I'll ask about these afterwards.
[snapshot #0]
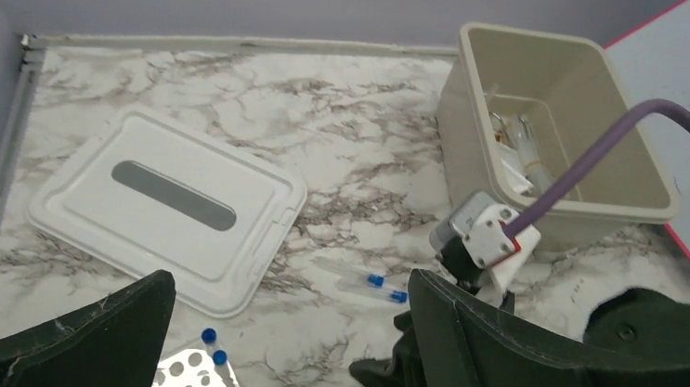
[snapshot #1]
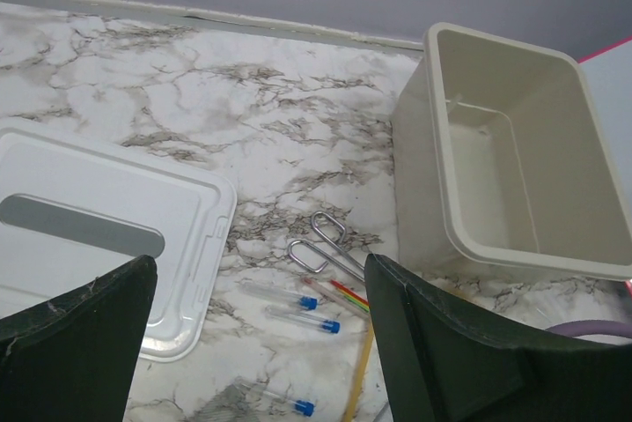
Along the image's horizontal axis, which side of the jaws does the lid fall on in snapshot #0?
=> left
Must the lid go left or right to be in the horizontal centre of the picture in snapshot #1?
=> right
